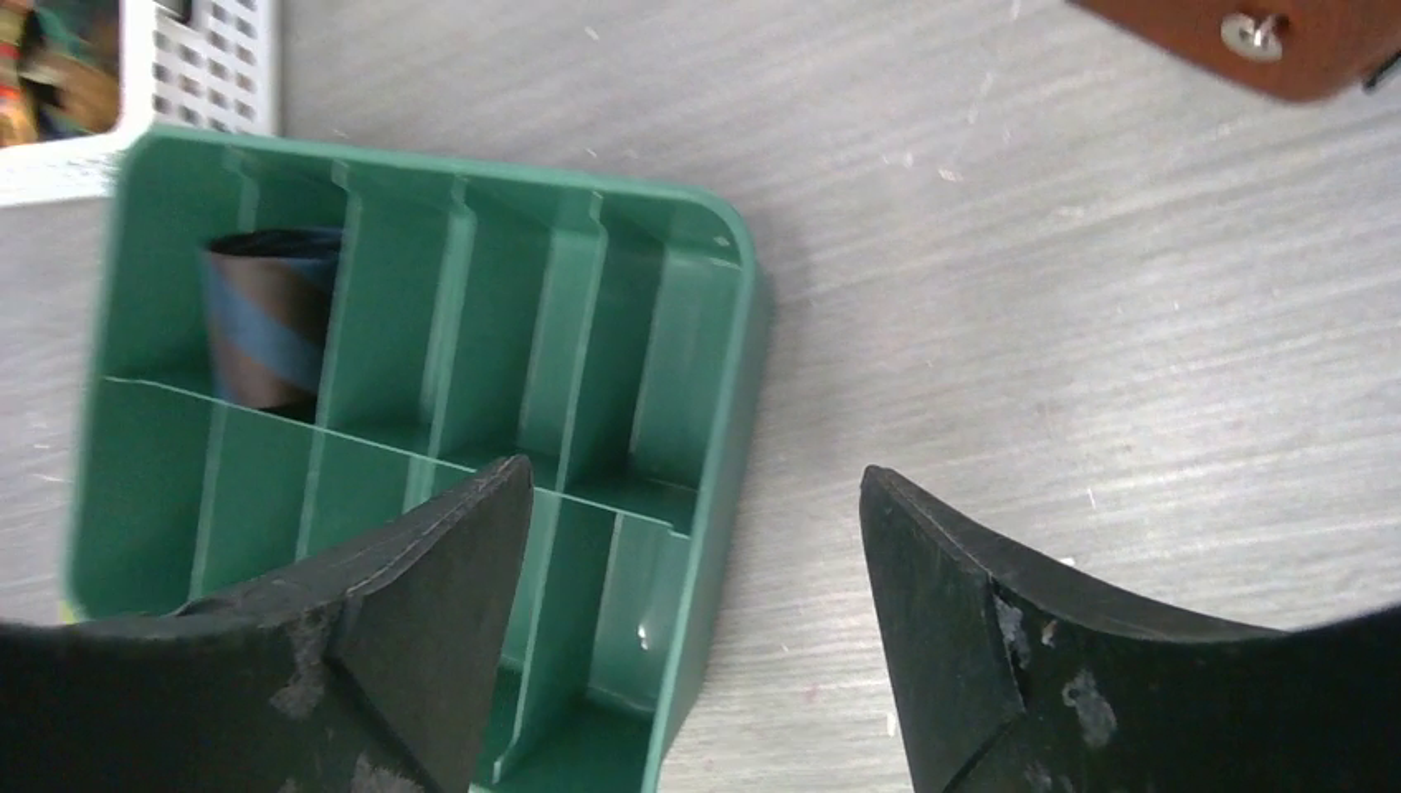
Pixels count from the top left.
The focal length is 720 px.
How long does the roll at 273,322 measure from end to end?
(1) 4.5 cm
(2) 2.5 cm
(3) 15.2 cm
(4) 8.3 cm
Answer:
(4)
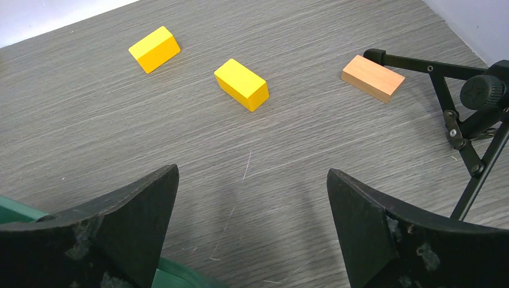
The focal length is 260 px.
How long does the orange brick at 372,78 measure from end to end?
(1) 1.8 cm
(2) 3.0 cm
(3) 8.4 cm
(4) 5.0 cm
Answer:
(4)
